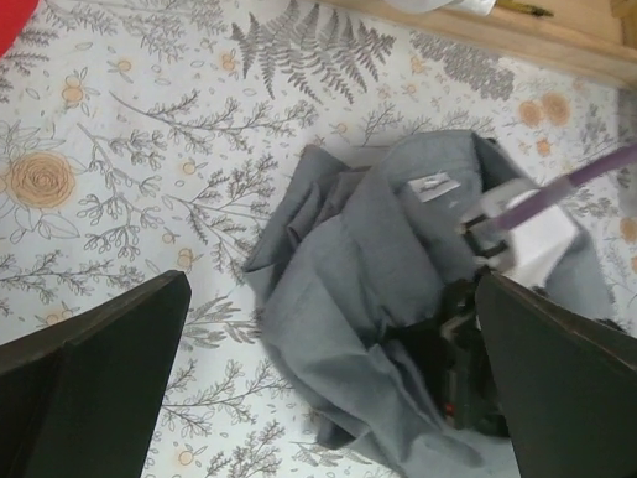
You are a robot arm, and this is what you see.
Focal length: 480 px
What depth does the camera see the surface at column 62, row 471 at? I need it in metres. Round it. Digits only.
0.09
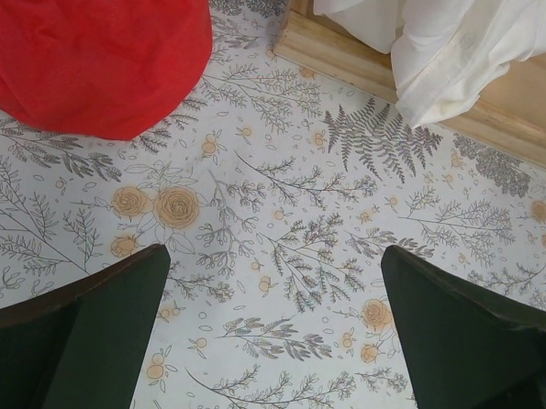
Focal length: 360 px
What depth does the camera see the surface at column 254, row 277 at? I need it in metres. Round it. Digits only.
0.33
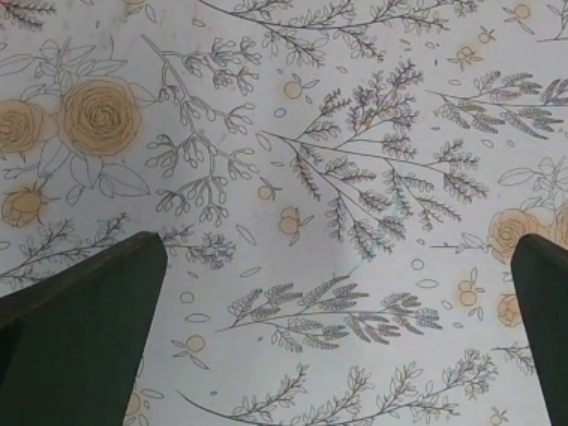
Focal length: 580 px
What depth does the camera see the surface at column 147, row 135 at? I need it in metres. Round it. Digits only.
0.30
